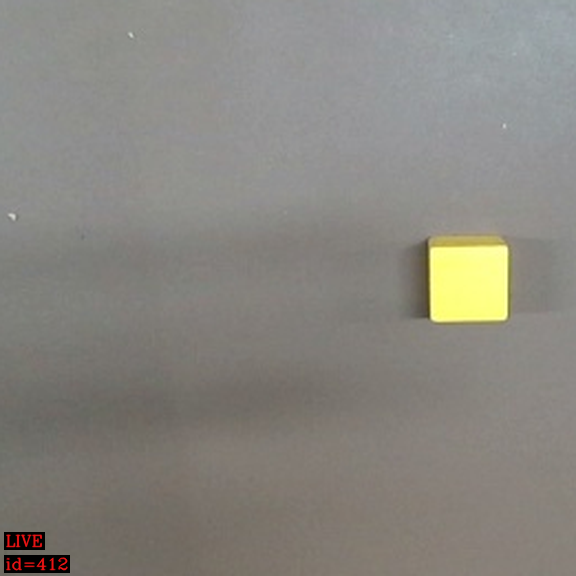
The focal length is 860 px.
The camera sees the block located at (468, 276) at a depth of 554 mm.
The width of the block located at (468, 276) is 53 mm.
